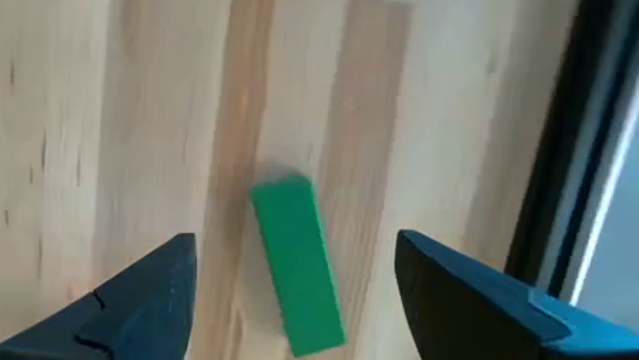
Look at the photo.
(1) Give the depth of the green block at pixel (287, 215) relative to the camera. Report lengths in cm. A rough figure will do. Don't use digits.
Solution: Nineteen centimetres
